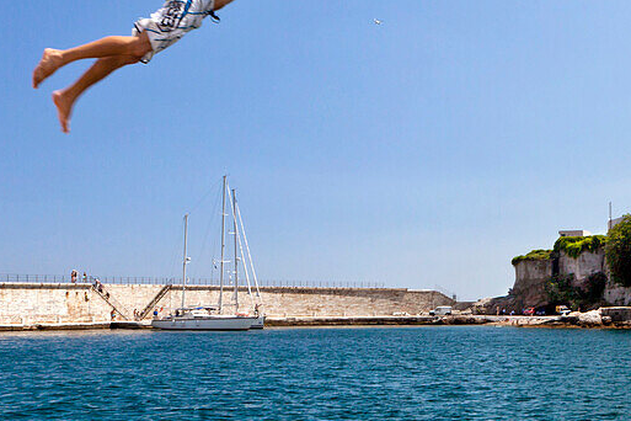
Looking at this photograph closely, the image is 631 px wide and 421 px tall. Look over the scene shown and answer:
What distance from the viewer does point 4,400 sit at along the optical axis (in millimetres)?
20232

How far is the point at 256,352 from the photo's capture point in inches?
1707

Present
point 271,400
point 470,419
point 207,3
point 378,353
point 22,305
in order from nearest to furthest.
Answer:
point 207,3 → point 470,419 → point 271,400 → point 378,353 → point 22,305

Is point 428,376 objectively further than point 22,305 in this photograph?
No

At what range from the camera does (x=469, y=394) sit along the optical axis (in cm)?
2100

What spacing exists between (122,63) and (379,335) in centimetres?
6362

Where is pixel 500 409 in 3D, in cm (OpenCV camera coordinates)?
(444, 475, 1787)

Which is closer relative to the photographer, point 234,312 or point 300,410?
point 300,410

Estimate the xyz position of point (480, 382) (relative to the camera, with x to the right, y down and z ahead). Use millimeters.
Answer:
(5412, 5588, 24356)

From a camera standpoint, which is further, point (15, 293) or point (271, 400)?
point (15, 293)

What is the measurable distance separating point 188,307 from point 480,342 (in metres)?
38.7

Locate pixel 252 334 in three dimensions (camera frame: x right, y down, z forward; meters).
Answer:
(-5.54, 11.17, 68.98)

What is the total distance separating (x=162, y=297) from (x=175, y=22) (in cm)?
8024

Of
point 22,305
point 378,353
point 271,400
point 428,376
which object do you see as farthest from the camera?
point 22,305

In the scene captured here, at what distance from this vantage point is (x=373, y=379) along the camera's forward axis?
25988 millimetres

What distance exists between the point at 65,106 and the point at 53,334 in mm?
66489

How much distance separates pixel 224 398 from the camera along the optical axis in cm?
2104

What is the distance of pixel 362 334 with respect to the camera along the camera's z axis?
68.3 metres

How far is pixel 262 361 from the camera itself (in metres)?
36.2

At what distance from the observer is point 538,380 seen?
24056 mm

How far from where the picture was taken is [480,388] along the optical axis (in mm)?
22541

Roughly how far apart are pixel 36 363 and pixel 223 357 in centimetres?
908

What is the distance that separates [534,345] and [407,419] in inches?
1156
